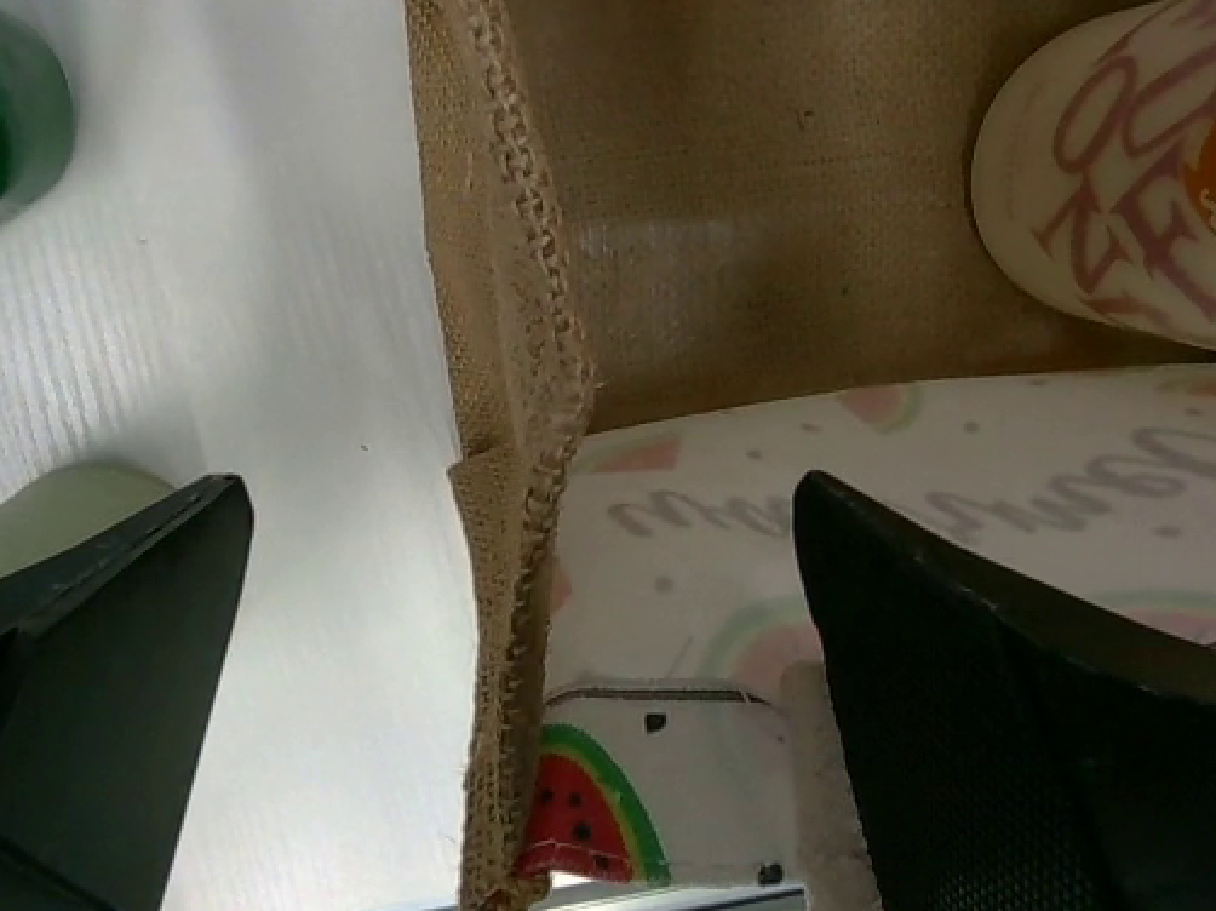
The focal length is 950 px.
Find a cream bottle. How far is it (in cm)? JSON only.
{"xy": [1120, 158], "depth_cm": 18.2}
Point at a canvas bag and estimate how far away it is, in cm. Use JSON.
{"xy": [696, 192], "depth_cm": 24.7}
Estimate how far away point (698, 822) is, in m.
0.115
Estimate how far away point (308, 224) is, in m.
0.249
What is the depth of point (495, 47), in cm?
9.9
